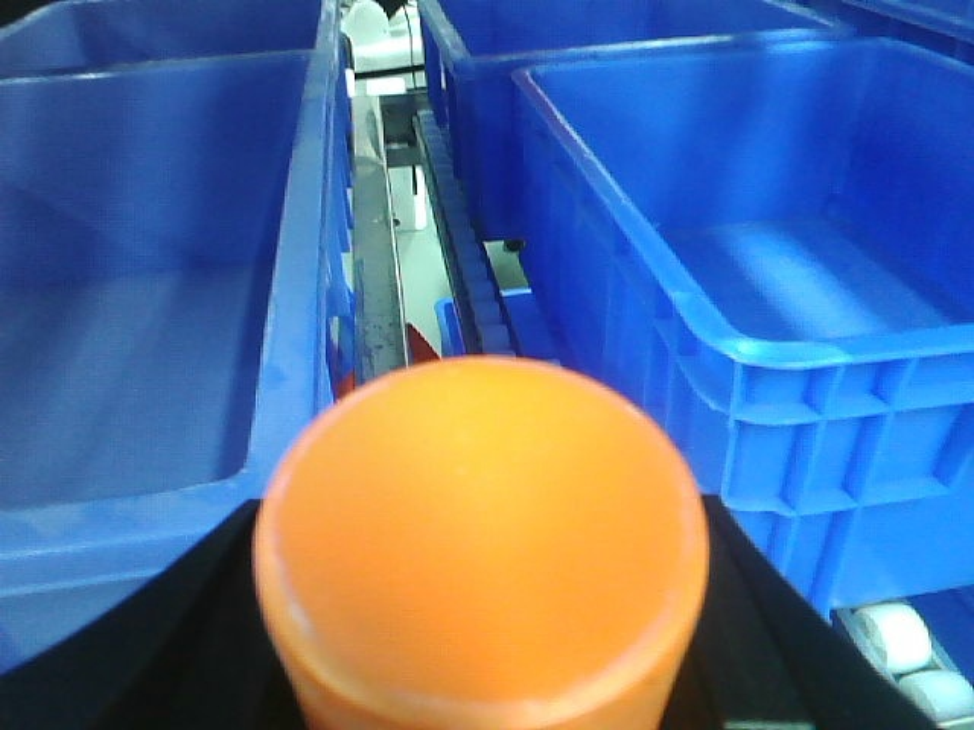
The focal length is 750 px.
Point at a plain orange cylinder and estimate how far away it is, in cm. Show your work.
Location: (481, 536)
Edges: (256, 543), (706, 543)
Apparent size = 706 − 256 = 450 px
True size ≈ 4.6 cm
Distance from the camera = focal length × true size / apparent size = 750 × 4.6 / 450 = 7.7 cm
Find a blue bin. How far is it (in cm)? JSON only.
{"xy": [749, 254], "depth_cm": 65.9}
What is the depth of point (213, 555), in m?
0.093
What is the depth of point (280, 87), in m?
0.592
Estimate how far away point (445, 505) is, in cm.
8.0
